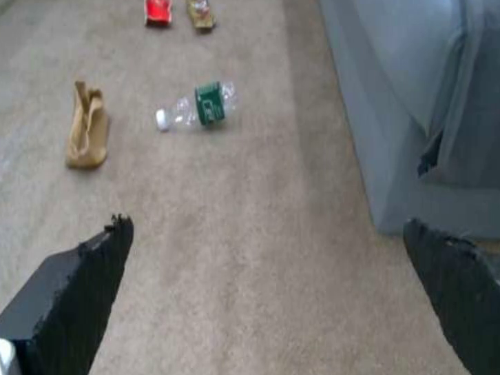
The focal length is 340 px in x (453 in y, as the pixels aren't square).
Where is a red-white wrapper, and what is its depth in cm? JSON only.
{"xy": [157, 8], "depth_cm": 103.1}
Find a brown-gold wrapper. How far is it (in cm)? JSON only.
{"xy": [200, 11], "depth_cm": 107.7}
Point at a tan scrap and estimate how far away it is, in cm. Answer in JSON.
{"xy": [87, 126], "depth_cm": 69.5}
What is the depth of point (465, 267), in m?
0.095
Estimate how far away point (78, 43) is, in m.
0.993
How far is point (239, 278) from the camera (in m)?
0.523
